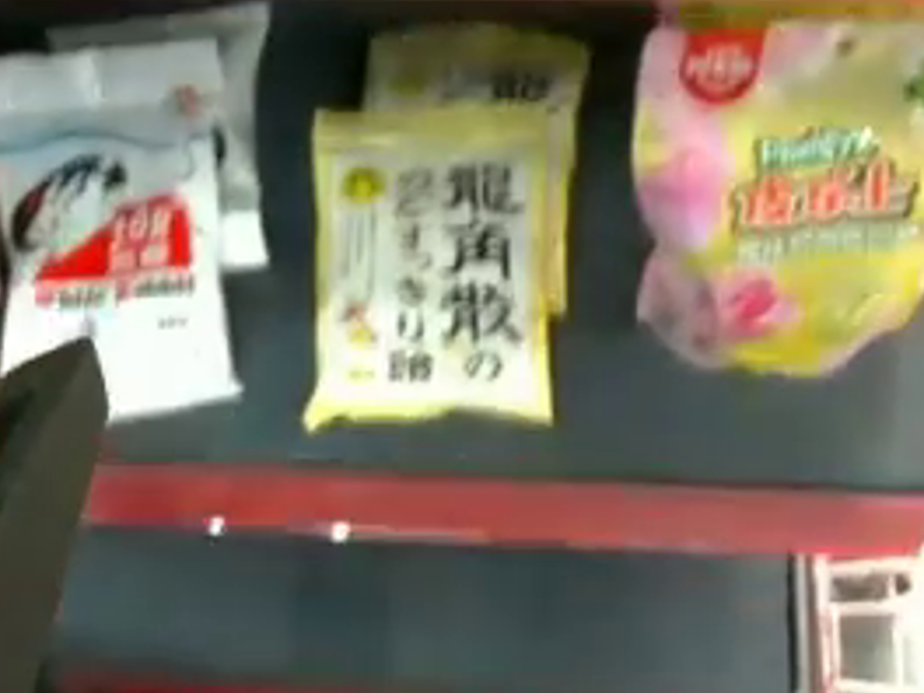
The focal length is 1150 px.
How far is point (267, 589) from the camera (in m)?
1.00
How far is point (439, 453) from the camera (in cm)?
62.0
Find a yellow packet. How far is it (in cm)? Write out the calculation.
Pixel: (432, 264)
Opposite edges: (428, 419), (433, 111)
Apparent size = sqrt((433 - 428)**2 + (419 - 111)**2) = 308 px
Actual size ~ 17.8 cm
Distance = focal length * actual size / apparent size = 1150 * 17.8 / 308 = 66.5 cm
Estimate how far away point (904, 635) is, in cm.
105.8
